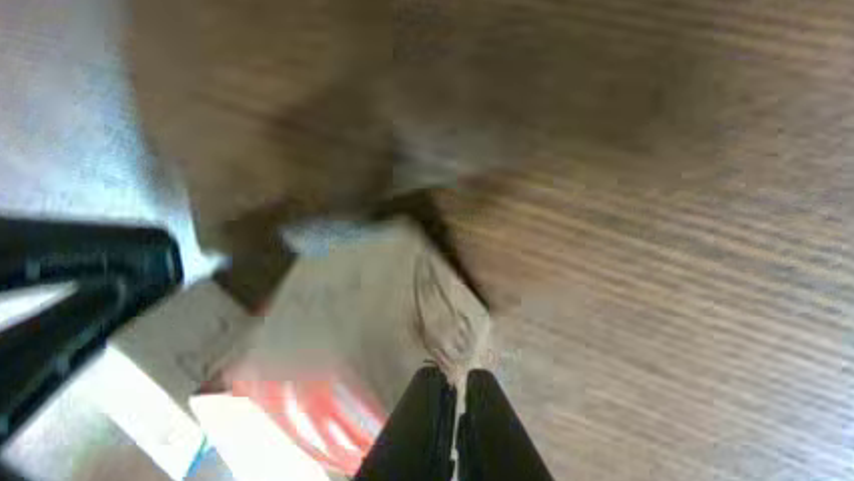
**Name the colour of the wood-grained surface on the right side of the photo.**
brown

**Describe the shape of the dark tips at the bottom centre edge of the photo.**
tapered, narrowing towards the top

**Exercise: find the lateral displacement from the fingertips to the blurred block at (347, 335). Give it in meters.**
left by 0.016

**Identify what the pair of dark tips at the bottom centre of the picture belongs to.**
the gripper

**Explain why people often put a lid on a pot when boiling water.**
A lid traps heat, so the water boils sooner.

